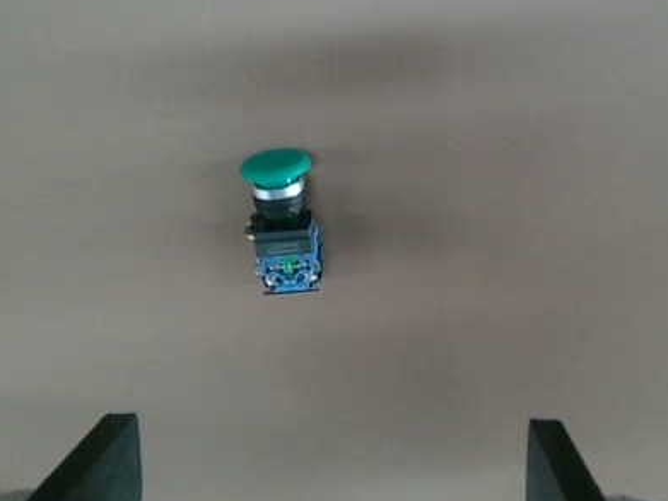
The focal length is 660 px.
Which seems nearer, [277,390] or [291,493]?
[277,390]

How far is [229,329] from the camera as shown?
429 mm

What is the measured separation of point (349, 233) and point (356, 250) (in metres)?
0.012

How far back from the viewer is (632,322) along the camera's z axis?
413 mm

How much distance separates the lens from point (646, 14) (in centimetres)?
33.4

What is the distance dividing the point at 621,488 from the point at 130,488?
1.376 feet

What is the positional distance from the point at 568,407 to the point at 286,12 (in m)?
0.310

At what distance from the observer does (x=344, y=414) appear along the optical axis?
45.2cm

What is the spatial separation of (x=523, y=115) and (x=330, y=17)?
120 millimetres

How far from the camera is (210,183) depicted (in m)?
0.388

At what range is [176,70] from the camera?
36.1cm

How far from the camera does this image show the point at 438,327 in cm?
42.1

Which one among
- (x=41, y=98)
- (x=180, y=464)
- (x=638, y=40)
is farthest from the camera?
(x=180, y=464)

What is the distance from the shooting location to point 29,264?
0.416m

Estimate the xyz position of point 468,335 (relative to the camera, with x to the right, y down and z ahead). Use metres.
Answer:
(0.086, 0.054, 0.422)

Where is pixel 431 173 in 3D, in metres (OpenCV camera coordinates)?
(0.057, -0.045, 0.378)

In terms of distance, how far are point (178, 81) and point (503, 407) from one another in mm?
292

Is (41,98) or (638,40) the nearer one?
(638,40)

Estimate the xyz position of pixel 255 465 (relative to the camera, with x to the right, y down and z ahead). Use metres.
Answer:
(-0.053, 0.147, 0.473)

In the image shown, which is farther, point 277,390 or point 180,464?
point 180,464

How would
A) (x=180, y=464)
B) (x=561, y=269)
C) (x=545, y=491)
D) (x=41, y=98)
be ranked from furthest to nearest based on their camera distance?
(x=180, y=464) > (x=561, y=269) > (x=41, y=98) > (x=545, y=491)

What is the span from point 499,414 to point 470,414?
0.064 ft

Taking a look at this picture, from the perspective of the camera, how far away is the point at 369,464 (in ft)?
1.537
